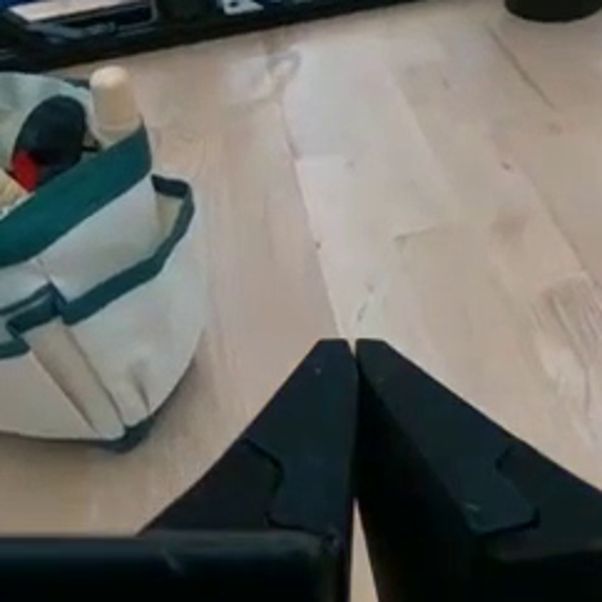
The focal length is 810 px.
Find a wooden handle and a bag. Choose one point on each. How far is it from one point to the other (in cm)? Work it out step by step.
Wooden handle: at (118, 115), depth ≈ 32.8 cm
Bag: at (23, 332), depth ≈ 32.0 cm
Gap in the image plane ≈ 9.5 cm
Depth gap = 32.8 - 32.0 = 0.8 cm
Total distance = √(gap in the image plane² + depth gap²) = √(9.5² + 0.8²) = 9.5 cm
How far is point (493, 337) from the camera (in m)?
0.416
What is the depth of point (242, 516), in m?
0.061
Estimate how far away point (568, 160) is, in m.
0.519
